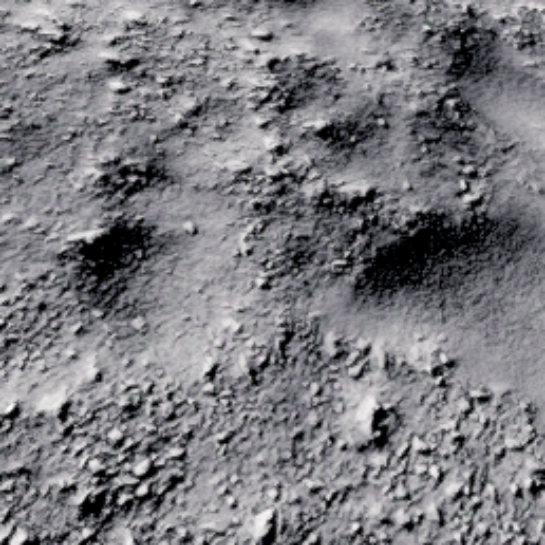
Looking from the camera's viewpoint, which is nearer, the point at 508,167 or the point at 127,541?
the point at 127,541

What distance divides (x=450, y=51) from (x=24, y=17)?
2.41 metres

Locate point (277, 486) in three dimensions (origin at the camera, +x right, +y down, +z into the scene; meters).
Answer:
(0.02, 0.68, 2.09)

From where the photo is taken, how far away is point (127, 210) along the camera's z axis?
259 cm

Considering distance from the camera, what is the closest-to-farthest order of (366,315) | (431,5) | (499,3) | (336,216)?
(366,315) < (336,216) < (431,5) < (499,3)

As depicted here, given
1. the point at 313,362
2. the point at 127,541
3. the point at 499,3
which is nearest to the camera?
the point at 127,541

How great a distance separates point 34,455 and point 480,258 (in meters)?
2.04

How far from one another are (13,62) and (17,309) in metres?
1.25

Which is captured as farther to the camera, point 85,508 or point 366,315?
point 366,315

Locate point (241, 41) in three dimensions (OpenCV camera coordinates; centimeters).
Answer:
(-15, -117, 349)

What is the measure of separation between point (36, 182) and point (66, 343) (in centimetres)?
70

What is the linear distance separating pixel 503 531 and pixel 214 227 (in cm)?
152

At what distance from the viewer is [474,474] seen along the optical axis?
91.9 inches

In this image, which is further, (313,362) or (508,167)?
(508,167)

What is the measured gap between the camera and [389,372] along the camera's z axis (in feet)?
8.17

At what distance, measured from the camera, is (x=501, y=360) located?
270 centimetres

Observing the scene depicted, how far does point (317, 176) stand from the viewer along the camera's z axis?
3037 millimetres

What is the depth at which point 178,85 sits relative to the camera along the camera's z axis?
313 cm

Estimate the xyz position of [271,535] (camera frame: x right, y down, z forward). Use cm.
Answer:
(0, 79, 199)

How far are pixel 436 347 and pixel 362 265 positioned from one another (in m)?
0.45

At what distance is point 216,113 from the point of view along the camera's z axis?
3089 millimetres

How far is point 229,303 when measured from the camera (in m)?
2.47

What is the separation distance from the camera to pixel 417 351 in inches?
102
